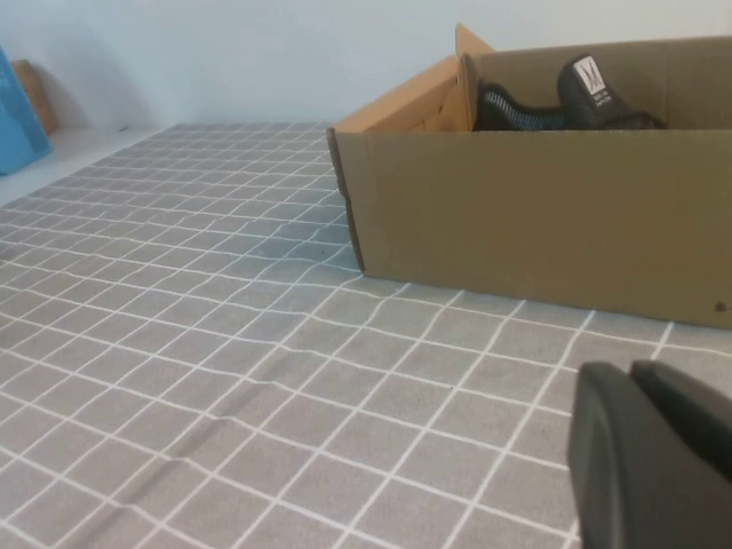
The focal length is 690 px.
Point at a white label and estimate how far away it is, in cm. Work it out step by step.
Pixel: (586, 68)
Opposite edges: (582, 59), (598, 92)
Span in pixels = √((598 - 582)² + (92 - 59)²) = 37 px
Real span ≈ 2.8 cm
Depth = focal length × real span / span in pixels = 690 × 2.8 / 37 = 52.2 cm
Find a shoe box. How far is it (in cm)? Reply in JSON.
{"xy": [593, 220], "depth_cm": 42.2}
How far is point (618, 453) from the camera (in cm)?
6.8
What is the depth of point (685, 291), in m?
0.414
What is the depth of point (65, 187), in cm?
100.5
